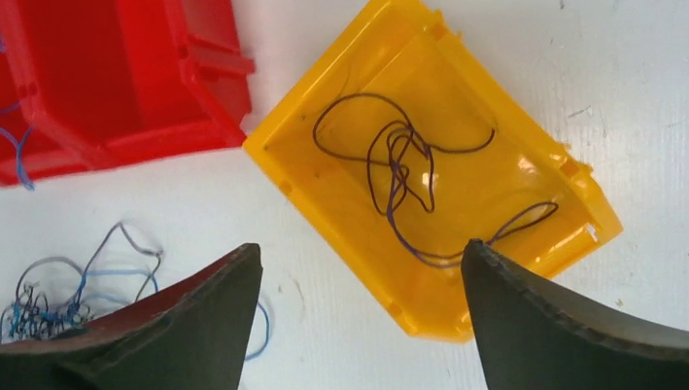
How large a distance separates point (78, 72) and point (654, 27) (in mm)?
369

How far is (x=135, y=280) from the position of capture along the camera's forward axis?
0.38 meters

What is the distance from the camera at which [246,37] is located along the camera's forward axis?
30.5 centimetres

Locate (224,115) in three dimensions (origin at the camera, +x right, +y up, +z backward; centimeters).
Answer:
(-7.5, 5.0, -26.3)

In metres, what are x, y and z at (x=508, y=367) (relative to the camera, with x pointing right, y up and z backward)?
(0.040, -0.042, -0.100)

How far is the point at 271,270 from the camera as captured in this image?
335 mm

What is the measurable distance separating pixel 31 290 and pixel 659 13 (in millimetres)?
550

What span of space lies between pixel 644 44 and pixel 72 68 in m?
0.36

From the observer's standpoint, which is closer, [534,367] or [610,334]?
[610,334]

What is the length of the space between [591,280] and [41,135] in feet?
1.38

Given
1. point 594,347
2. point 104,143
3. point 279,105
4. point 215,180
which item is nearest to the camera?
point 594,347

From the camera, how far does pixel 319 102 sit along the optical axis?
237mm

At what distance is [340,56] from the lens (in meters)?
0.21

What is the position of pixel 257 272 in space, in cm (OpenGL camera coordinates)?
(-3.0, -2.6, -14.3)

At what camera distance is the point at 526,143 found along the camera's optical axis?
0.19 m

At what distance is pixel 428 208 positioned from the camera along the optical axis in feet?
0.93

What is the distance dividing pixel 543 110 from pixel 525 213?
0.07 meters

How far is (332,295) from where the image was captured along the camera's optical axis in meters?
0.32

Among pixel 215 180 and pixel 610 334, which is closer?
pixel 610 334

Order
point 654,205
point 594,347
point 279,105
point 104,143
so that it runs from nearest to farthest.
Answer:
point 594,347 < point 279,105 < point 654,205 < point 104,143

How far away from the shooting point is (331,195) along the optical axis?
25.7cm

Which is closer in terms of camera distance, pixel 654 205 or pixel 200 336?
pixel 200 336

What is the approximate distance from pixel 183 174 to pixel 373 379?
0.733 feet
